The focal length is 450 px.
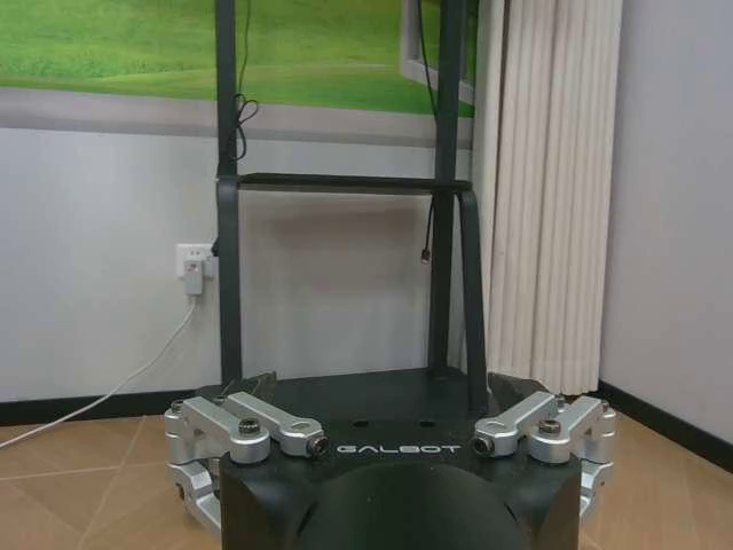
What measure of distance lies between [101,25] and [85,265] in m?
0.536

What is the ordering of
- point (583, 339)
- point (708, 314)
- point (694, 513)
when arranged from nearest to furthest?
point (694, 513) → point (708, 314) → point (583, 339)

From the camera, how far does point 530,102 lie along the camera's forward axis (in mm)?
1084

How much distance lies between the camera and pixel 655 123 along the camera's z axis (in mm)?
1067

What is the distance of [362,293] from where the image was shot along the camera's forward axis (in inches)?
47.73

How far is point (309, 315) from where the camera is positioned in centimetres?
118.7

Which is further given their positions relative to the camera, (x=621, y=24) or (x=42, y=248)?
(x=621, y=24)

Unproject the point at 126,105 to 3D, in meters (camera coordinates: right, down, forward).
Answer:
(-0.536, -0.399, 1.012)

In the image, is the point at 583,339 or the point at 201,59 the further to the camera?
the point at 583,339

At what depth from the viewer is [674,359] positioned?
105.5 centimetres

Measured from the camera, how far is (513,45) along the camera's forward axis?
1054mm

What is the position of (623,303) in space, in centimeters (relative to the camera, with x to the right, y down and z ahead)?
(69.3, 6.0, 118.0)

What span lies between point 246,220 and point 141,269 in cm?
27.7

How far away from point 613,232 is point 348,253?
0.715 m

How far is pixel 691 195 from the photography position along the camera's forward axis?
3.264 feet

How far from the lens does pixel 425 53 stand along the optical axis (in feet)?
3.759

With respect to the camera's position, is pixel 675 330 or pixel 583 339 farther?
pixel 583 339

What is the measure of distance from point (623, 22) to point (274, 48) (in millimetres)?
886

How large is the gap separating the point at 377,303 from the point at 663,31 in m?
0.943

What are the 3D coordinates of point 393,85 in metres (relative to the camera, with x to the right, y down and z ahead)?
(0.081, -0.501, 1.144)

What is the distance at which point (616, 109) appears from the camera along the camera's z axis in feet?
3.816

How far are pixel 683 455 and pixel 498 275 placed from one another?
56.5 centimetres

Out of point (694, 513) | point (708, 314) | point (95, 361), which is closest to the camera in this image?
point (694, 513)
